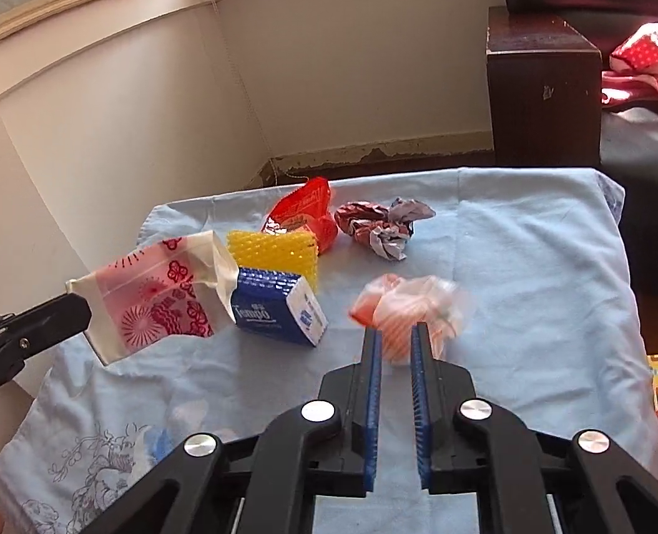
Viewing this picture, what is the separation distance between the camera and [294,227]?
369 millimetres

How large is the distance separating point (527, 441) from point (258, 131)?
1612 mm

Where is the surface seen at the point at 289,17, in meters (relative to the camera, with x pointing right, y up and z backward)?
(-0.173, 0.859, -1.138)

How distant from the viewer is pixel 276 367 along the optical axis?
26.6 cm

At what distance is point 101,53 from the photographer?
0.809 metres

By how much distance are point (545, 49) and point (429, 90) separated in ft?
2.713

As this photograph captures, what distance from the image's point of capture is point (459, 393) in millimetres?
86

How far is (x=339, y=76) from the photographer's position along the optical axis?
126.3cm

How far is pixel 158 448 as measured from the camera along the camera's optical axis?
23.7 centimetres

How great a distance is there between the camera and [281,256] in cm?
29.7

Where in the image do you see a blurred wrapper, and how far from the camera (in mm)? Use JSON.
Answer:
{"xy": [411, 307], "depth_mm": 200}

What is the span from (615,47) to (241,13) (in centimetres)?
122.8

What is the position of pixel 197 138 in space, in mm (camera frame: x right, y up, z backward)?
(-464, 425, -1220)

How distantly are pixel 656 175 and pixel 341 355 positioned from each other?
1.965ft

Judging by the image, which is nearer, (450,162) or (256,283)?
(256,283)

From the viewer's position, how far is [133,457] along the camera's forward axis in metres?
0.235

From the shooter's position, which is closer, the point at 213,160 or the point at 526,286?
the point at 526,286

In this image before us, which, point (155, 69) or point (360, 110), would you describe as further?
point (360, 110)
